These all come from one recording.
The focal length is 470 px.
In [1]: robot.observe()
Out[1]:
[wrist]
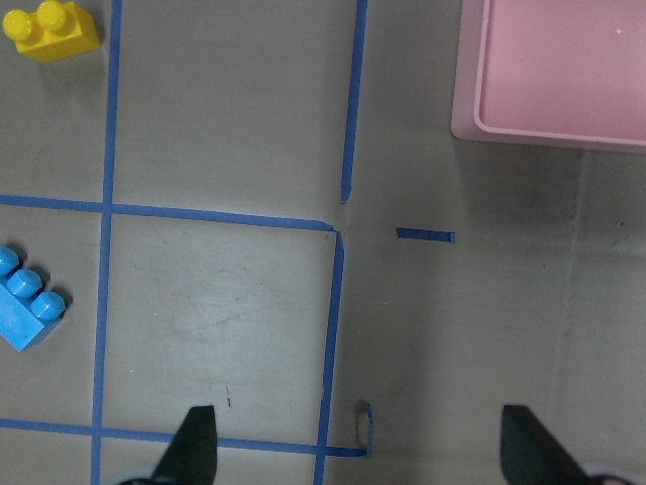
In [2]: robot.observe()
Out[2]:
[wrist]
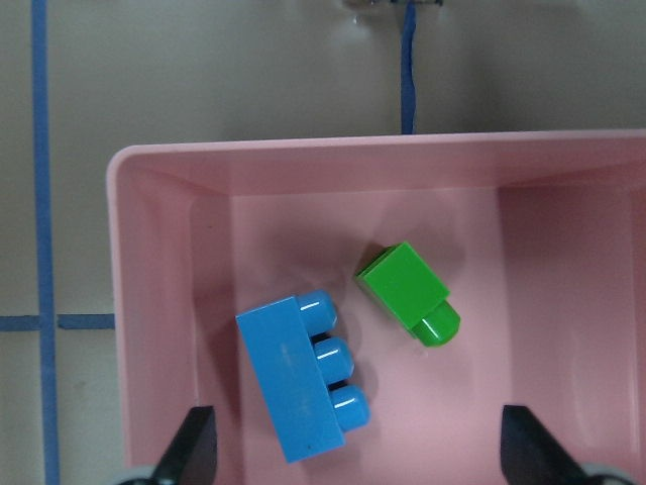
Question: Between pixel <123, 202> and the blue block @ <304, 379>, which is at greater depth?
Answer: The blue block @ <304, 379>

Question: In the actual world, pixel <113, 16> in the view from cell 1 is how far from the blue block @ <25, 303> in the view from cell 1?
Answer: Around 0.296 m

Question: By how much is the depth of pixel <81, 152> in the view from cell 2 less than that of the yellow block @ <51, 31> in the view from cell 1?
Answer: 0.099 m

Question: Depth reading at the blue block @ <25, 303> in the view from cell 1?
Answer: Around 0.461 m

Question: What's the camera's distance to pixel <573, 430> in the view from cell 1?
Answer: Around 0.498 m

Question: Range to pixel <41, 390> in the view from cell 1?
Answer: Around 0.494 m

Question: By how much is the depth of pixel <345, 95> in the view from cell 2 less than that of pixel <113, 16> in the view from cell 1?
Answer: 0.140 m

